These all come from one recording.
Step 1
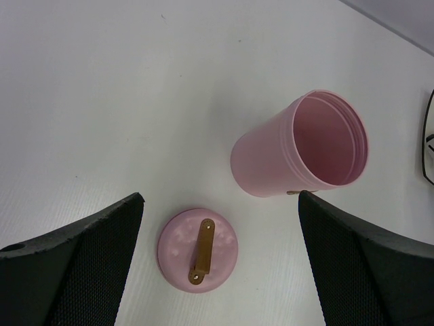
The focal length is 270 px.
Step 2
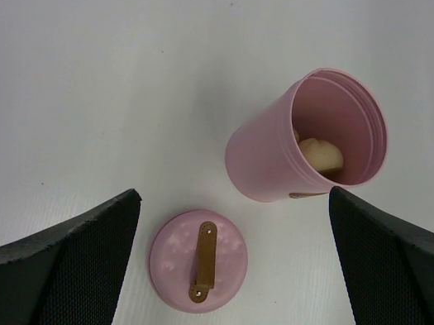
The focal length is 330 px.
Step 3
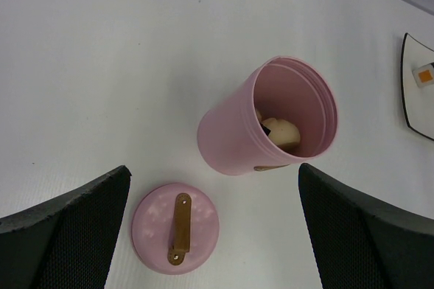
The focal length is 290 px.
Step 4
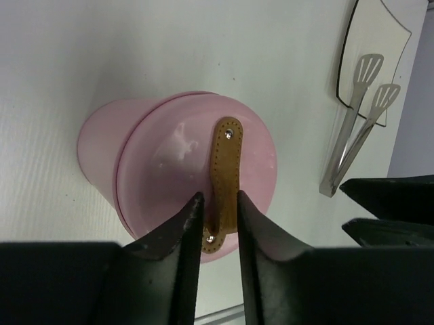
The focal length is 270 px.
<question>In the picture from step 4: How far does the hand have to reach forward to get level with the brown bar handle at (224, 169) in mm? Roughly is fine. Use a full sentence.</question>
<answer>Moving straight along its axis, the tool tip reaches the level of the brown bar handle at (224, 169) after 15mm.</answer>
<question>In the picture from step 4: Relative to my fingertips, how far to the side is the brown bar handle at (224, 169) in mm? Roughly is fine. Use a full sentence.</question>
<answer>The left/right gap between the gripper fingers and the brown bar handle at (224, 169) measures 4mm to the right.</answer>
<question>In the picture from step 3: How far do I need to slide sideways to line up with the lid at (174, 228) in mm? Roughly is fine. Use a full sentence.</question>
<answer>Relative to the jaws, the side-to-side position of the lid at (174, 228) is 44mm to the left.</answer>
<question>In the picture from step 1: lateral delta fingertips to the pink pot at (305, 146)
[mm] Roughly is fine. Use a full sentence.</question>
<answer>Laterally, the pink pot at (305, 146) lies away from the gripper tips by 125mm to the right.</answer>
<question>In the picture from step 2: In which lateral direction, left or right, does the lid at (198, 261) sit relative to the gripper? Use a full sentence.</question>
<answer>To bring the tool in line with the lid at (198, 261), nudge it left.</answer>
